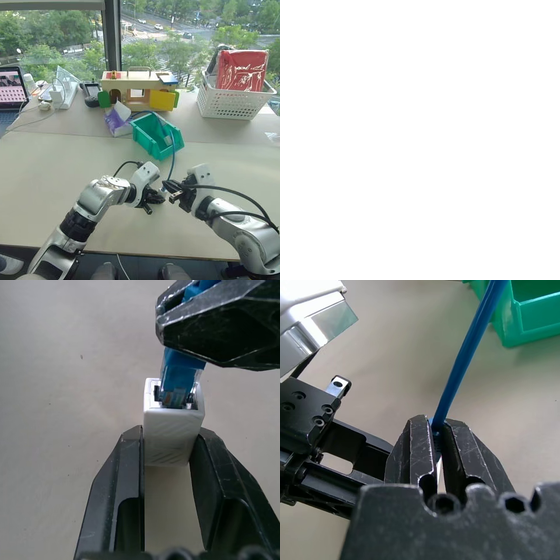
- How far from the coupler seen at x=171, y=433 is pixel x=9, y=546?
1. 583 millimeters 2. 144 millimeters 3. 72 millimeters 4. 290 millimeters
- 3
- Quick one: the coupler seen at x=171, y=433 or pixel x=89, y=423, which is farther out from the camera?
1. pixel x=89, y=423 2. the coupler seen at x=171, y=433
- 1
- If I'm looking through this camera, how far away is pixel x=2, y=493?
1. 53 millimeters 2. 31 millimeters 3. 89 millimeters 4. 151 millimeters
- 3
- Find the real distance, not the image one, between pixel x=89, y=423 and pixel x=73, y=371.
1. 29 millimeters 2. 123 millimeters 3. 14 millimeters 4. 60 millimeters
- 1
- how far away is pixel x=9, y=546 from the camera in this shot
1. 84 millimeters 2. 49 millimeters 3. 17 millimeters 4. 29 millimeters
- 1
